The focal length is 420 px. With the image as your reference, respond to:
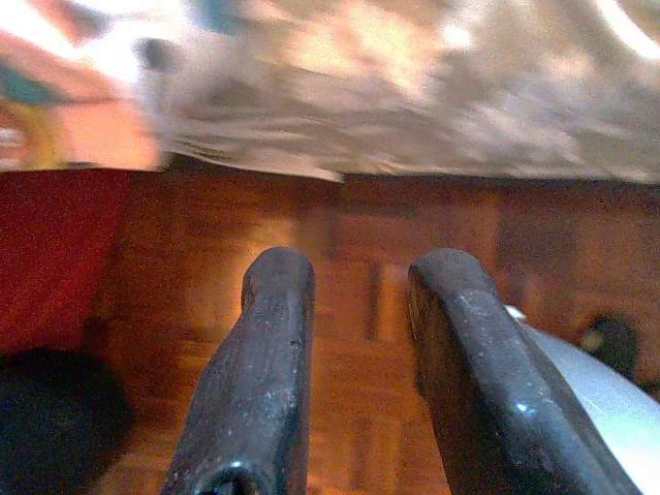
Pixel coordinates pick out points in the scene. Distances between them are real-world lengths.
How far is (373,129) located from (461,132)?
73 millimetres

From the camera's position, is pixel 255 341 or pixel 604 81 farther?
pixel 604 81

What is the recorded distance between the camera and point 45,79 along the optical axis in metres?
0.257

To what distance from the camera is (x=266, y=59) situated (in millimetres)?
257

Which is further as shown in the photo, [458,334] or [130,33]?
[130,33]

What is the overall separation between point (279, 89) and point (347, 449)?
1.911 feet

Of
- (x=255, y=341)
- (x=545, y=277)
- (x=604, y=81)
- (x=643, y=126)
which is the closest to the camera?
(x=255, y=341)

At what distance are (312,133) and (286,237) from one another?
0.311 meters

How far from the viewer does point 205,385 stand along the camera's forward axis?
63 mm

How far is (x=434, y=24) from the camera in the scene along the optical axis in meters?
0.256

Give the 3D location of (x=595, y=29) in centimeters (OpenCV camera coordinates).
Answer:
(16.3, -13.4, 25.3)

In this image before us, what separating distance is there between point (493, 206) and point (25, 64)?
593 mm

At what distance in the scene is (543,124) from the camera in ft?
1.078

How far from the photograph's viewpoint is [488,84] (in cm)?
28.2

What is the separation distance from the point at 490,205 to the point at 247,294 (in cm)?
62.7

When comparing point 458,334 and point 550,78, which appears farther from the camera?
point 550,78

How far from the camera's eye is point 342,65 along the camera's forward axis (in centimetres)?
27.6

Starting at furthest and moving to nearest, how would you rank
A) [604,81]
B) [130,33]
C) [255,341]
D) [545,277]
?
[545,277] > [604,81] > [130,33] > [255,341]

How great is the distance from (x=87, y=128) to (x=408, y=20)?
0.224m

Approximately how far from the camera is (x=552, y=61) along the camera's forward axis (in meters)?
0.268

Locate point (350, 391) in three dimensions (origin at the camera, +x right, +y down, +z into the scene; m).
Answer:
(0.032, 0.232, 0.671)

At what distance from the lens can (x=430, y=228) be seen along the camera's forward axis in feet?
2.144

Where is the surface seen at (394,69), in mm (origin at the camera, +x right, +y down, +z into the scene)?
(42, -118, 276)
